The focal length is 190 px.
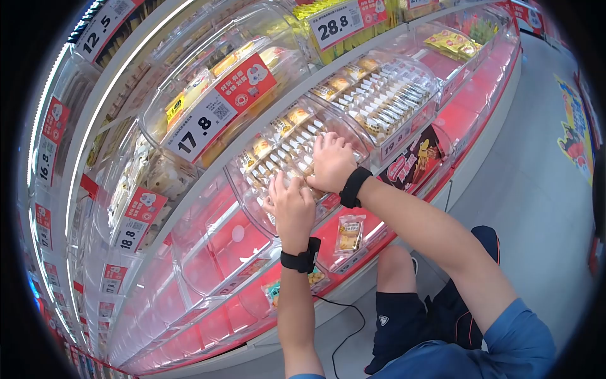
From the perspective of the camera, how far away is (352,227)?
56.7 cm

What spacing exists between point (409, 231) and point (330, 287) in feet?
1.251

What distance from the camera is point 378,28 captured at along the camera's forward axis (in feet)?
0.813

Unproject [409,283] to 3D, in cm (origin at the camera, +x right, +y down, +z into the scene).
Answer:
(25.1, 23.4, 41.8)

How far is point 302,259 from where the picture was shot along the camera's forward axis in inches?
12.02

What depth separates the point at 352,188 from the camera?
0.273m

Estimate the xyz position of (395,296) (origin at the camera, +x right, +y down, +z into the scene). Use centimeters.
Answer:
(21.4, 26.7, 41.7)

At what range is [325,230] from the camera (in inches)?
31.47

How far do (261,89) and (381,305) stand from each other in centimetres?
54.1

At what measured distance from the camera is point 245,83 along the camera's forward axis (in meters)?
0.213

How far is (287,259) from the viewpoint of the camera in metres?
0.310

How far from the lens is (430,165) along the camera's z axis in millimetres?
490

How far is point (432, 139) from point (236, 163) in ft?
1.764

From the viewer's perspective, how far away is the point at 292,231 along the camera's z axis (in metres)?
0.320

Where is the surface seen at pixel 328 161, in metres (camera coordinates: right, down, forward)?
(0.026, -0.054, 0.328)
